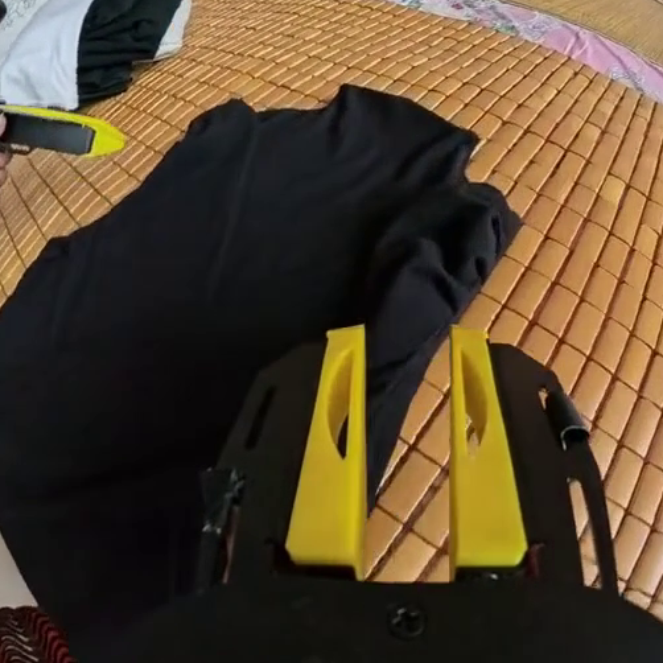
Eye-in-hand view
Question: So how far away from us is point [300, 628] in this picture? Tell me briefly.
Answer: The z-distance from the camera to point [300, 628] is 0.045 m.

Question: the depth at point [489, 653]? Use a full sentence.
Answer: The estimated depth of point [489, 653] from the camera is 0.037 m.

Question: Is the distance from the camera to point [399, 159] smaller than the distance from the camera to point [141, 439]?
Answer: No.

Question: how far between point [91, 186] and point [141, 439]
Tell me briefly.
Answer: From point [91, 186] to point [141, 439] it is 0.373 m.

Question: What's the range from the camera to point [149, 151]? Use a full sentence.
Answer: From the look of it, point [149, 151] is 0.454 m from the camera.

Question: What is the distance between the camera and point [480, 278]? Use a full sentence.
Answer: From the viewpoint of this photo, point [480, 278] is 0.282 m away.

